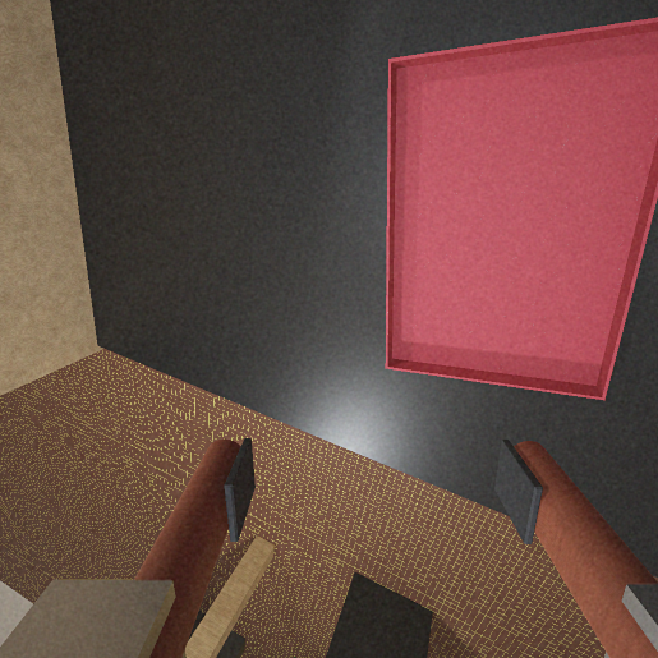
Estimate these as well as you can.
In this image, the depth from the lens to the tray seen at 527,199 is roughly 11.3 inches.
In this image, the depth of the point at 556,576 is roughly 51.1 inches.
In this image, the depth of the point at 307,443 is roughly 60.2 inches.
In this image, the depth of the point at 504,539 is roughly 52.2 inches.
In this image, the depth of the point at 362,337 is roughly 15.5 inches.
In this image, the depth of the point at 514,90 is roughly 10.4 inches.
